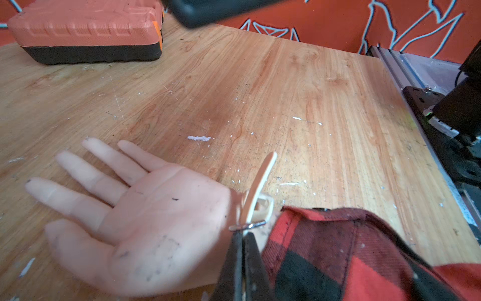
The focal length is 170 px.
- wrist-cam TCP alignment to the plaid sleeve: 5.2 centimetres right, 0.6 centimetres down
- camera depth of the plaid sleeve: 9.5 centimetres
